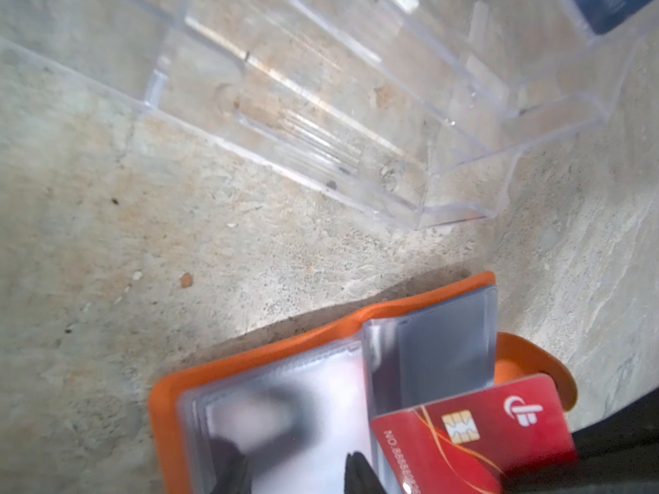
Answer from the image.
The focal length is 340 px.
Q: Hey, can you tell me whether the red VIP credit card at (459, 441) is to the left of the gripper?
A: No
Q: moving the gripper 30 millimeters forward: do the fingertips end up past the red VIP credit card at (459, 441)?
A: Yes
